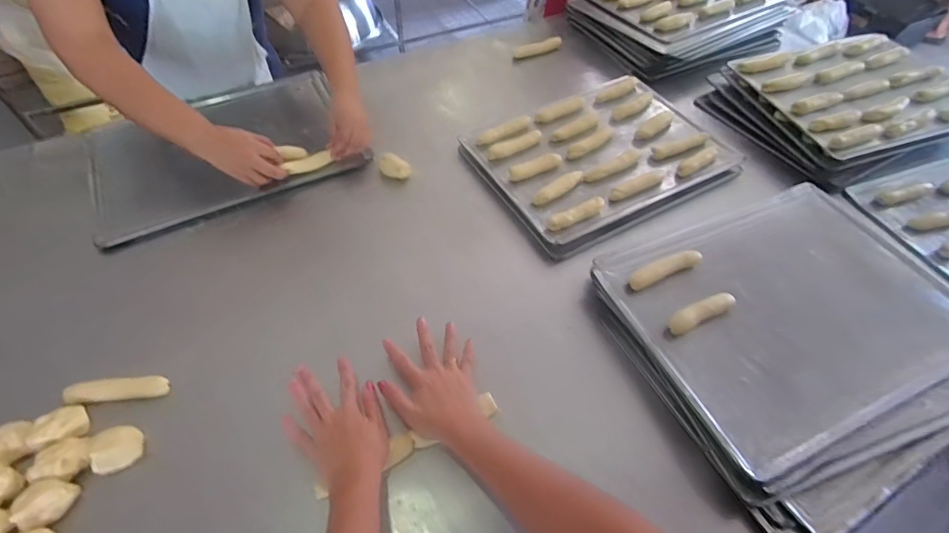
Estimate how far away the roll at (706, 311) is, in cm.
62.8
